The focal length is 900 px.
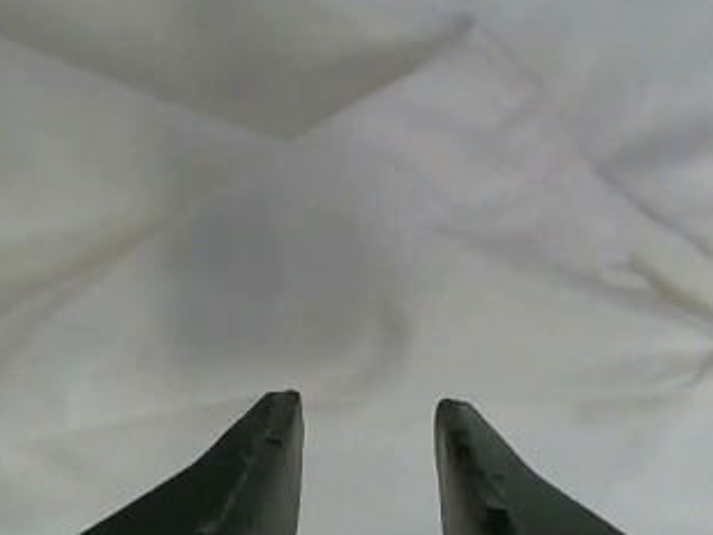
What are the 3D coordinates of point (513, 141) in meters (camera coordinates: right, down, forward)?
(0.032, -0.025, 0.182)

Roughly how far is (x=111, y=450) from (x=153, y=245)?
0.047 meters

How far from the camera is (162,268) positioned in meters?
0.177

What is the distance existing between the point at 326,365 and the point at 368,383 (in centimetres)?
1.1

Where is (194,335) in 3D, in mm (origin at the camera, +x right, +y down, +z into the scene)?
(-33, 14, 184)

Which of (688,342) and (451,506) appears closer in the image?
(451,506)

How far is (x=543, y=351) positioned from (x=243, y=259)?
72 mm

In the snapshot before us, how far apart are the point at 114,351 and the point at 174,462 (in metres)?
0.030

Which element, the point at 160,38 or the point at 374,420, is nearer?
the point at 160,38

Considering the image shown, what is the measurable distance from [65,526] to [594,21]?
152 millimetres

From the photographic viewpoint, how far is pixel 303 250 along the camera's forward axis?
0.597 ft

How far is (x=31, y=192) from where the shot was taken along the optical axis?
6.55 inches

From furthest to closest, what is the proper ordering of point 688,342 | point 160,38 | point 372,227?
point 688,342
point 372,227
point 160,38

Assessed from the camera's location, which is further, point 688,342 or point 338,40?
point 688,342

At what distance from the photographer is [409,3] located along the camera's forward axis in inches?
6.57

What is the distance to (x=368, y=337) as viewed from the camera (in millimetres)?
193

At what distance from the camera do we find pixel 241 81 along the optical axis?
0.545 feet

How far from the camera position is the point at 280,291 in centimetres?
18.4

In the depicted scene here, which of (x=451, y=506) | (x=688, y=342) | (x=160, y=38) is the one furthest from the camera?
(x=688, y=342)

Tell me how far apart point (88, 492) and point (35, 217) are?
6.2 centimetres

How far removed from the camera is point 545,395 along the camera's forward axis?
8.17 inches

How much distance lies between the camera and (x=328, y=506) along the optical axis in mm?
209

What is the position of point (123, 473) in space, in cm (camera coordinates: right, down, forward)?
(-5.0, 4.4, 19.2)
